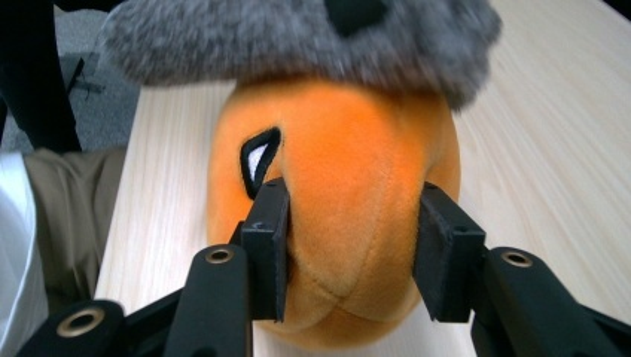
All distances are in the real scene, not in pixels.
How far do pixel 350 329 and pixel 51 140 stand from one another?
0.516m

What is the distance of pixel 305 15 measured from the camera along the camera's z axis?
10.1cm

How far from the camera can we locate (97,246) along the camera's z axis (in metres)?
0.275

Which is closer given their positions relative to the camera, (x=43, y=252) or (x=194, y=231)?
(x=194, y=231)

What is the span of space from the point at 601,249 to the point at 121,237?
0.306 m

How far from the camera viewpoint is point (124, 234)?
184mm

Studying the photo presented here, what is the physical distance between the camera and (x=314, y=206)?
0.084 m

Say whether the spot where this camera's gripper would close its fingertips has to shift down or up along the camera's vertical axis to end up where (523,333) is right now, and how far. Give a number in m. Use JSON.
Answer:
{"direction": "down", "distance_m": 0.018}

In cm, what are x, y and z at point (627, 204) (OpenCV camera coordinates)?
(23.5, 2.0, 24.2)

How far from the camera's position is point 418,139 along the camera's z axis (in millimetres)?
88

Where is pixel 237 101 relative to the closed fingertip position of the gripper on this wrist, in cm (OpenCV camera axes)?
(-3.6, -3.3, 0.1)

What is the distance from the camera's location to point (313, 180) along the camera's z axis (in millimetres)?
84

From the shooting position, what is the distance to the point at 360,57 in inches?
3.74

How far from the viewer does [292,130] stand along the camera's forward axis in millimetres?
88

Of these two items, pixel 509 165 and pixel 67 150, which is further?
pixel 67 150

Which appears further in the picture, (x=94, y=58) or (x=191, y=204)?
(x=94, y=58)

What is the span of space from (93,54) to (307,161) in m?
1.572

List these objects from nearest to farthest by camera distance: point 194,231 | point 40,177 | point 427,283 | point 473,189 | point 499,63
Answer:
point 427,283, point 194,231, point 473,189, point 40,177, point 499,63

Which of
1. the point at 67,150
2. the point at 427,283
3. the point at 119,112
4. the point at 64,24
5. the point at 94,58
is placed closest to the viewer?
the point at 427,283

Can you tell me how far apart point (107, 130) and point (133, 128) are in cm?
102.1

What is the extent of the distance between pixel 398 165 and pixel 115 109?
51.08 inches

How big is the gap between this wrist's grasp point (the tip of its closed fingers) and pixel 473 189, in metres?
0.162

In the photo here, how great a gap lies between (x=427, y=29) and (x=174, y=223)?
169 millimetres

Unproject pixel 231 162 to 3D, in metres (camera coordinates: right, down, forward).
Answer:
(-0.028, -0.005, 0.110)

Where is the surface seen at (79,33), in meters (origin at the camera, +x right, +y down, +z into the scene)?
(-0.994, -0.612, 1.354)

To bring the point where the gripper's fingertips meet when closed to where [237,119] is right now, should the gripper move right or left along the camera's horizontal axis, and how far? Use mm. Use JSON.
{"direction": "left", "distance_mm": 35}

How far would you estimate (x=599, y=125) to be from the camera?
0.971 feet
